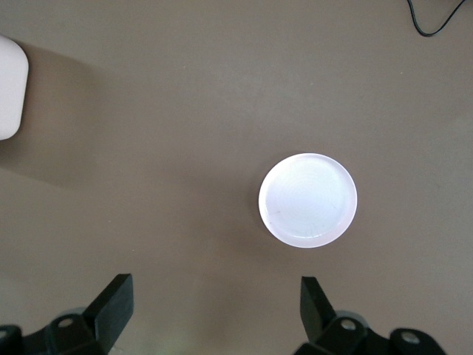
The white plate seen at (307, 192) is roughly 7.3 inches across.
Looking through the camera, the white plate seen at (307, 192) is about 21.8 inches away.
